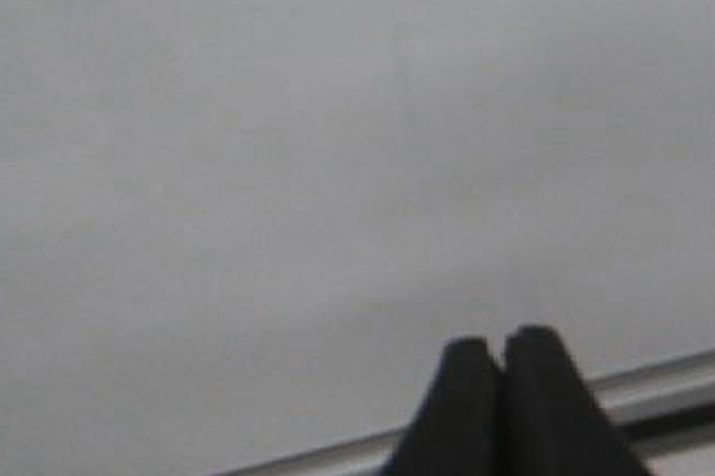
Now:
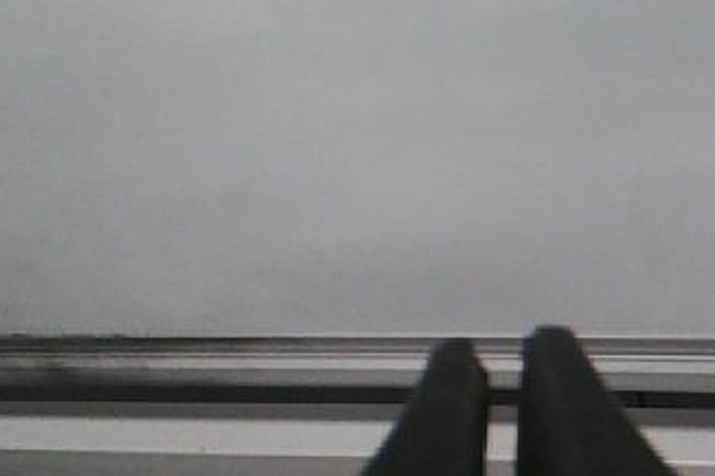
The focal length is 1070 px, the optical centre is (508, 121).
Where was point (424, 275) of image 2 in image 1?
[267, 396]
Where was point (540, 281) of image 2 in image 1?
[376, 375]
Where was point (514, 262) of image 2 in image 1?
[346, 362]
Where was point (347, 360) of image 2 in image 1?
out of view
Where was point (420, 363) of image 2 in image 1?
out of view
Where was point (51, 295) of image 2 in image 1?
out of view
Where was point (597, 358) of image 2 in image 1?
hidden
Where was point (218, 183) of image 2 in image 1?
[47, 356]
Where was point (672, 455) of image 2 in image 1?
out of view
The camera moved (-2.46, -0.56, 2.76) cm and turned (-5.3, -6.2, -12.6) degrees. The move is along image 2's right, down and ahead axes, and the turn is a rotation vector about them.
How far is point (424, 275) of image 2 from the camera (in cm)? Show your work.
Match in image 1: (267, 396)
Lens distortion: small
Without the rotation = (267, 396) rotated by (5.3, 6.2, 12.6) degrees = (347, 245)
Parallax in x = 347 - 424 = -77 px
Pixels from centre = 347 - 508 = -161 px
Depth = (focal length * move right - pixels from centre * move ahead) / parallax = (1070 * (-2.46) - (-161) * 2.76) / (-77) = (-2632.2 - (-444.36)) / (-77) = -2187.84 / (-77) = 28.4 cm
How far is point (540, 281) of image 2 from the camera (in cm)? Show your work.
Match in image 1: (376, 375)
Lens distortion: small
Without the rotation = (376, 375) rotated by (5.3, 6.2, 12.6) degrees = (453, 250)
Parallax in x = 453 - 540 = -87 px
Pixels from centre = 453 - 508 = -55 px
Depth = (focal length * move right - pixels from centre * move ahead) / parallax = (1070 * (-2.46) - (-55) * 2.76) / (-87) = (-2632.2 - (-151.8)) / (-87) = -2480.4 / (-87) = 28.5 cm
